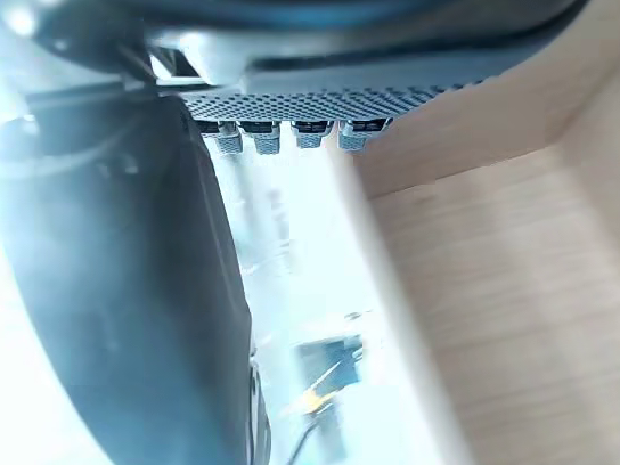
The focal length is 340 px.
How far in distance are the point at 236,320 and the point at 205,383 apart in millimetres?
13

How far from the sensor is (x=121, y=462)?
0.06m

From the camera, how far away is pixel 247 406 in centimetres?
7.5

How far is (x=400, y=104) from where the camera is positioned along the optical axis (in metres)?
0.07

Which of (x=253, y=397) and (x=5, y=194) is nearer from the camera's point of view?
(x=5, y=194)

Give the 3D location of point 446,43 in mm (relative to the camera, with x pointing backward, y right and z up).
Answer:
(-50, 20, 27)

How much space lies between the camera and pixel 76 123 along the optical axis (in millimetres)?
45

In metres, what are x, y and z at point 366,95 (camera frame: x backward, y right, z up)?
(-0.066, 0.011, 0.026)

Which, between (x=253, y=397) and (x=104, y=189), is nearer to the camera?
(x=104, y=189)

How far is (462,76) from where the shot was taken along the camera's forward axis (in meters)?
0.06

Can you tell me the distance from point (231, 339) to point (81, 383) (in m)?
0.03

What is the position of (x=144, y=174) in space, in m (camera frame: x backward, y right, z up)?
(-0.048, -0.024, 0.008)

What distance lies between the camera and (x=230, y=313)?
0.07 m

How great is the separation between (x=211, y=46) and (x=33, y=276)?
0.04 metres

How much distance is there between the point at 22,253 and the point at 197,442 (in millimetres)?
45

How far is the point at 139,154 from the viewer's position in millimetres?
48

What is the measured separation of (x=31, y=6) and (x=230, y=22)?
0.96 inches

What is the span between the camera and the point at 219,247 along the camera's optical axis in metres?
0.06

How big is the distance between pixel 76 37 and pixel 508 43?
0.200 ft

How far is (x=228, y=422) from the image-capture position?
0.07m
